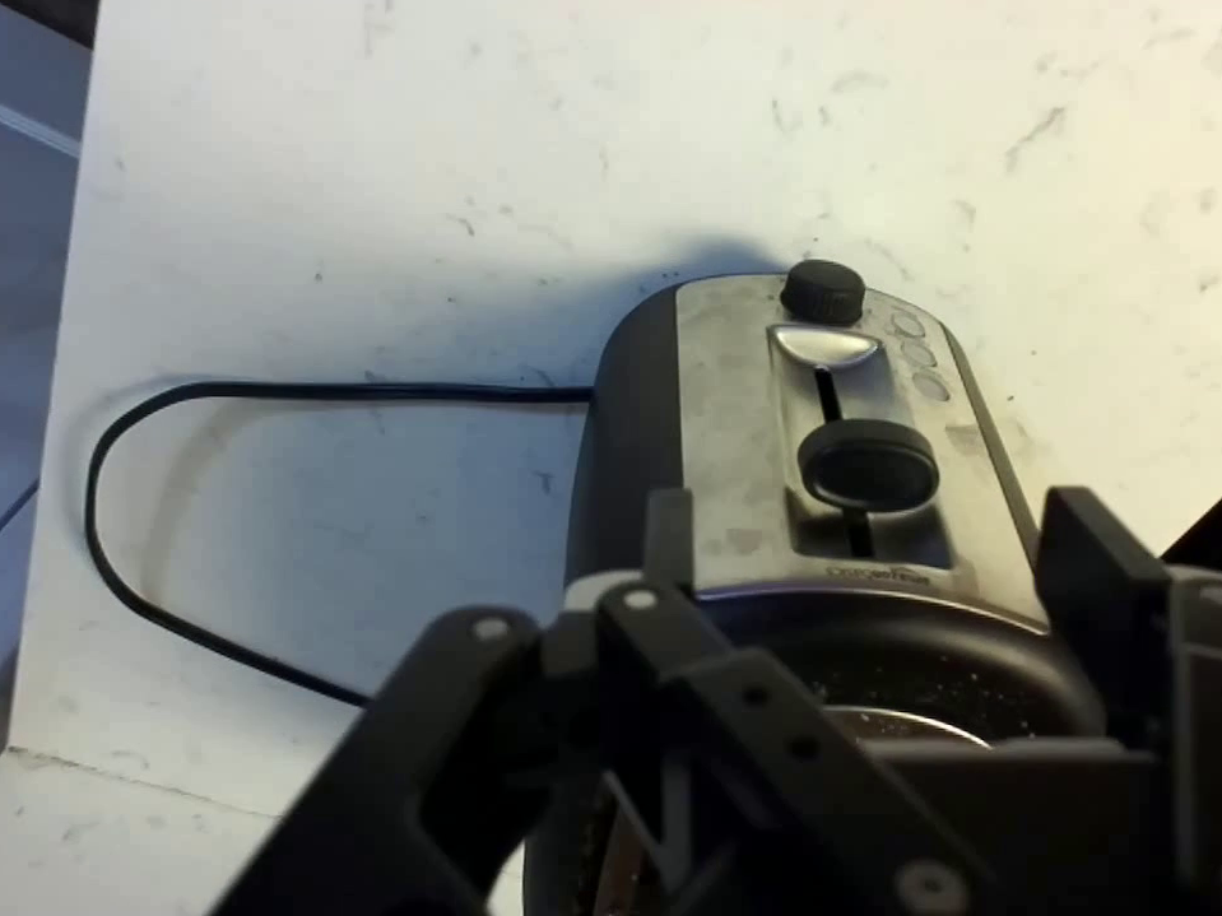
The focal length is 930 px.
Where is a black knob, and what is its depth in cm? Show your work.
Pixel: (822, 296)
Opposite edges: (784, 285), (863, 299)
Apparent size = sqrt((863 - 784)^2 + (299 - 285)^2) = 80 px
Real size ≈ 2.7 cm
Depth = focal length * real size / apparent size = 930 * 2.7 / 80 = 31.4 cm
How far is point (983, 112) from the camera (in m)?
0.327
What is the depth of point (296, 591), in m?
0.455
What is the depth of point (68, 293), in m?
0.363
